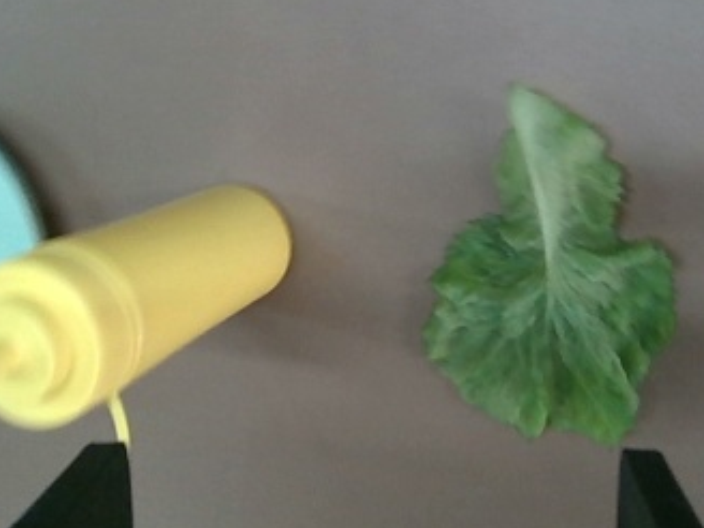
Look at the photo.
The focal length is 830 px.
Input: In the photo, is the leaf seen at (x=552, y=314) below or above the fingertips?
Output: The leaf seen at (x=552, y=314) appears above the fingertips in the photo.
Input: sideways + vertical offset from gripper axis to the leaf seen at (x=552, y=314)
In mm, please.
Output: The sideways and vertical offset from the gripper's axis to the leaf seen at (x=552, y=314) is 68 mm to the right and 36 mm down.
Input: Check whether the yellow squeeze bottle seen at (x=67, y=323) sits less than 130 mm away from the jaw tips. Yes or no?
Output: No.
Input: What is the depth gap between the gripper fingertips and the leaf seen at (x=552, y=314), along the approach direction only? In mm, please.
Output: For the fingertips to be even with the leaf seen at (x=552, y=314), the arm must advance 224 mm.
